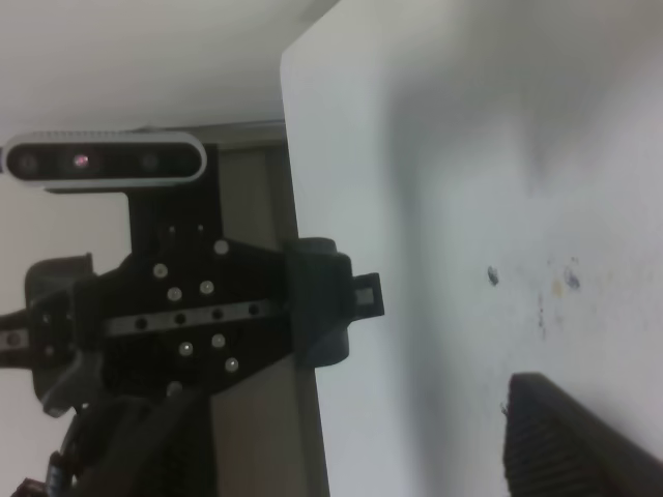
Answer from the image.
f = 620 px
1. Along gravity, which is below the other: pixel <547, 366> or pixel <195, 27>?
pixel <547, 366>
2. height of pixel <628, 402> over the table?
approximately 0.0 cm
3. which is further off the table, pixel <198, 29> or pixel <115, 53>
pixel <115, 53>
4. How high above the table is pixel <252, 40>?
approximately 4.9 cm
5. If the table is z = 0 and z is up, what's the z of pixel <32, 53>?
approximately 24.4 cm
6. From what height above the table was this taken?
approximately 20.8 cm
